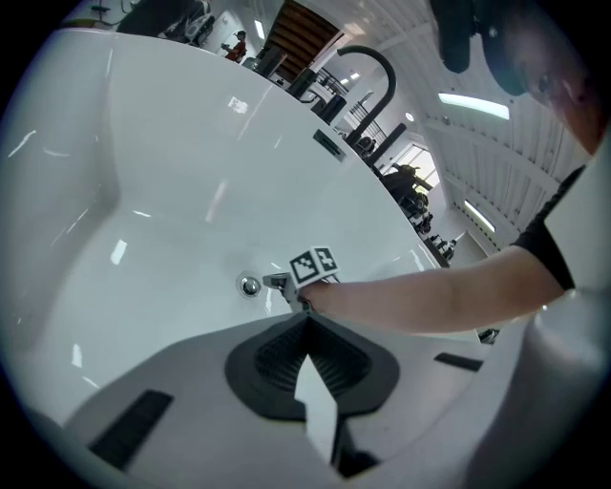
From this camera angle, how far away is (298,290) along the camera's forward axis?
316mm

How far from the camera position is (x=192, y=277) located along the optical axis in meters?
0.340

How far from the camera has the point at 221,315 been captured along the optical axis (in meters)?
0.340

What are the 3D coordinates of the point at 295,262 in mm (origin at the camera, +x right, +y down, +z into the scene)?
(-32, 41, 322)

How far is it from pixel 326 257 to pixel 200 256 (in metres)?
0.363

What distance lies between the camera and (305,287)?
1.021 ft

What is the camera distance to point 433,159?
239.2cm

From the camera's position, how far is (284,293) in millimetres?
347

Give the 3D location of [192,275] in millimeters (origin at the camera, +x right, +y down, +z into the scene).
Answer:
(-332, 90, 341)

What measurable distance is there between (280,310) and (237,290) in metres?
0.151

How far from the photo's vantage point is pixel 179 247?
33.9 centimetres

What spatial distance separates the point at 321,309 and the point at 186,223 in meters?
0.421

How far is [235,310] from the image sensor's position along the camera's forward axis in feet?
1.218

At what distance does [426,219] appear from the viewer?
3.506 meters

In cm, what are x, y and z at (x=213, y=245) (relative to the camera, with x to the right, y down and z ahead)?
(-28.7, 0.7, 38.7)
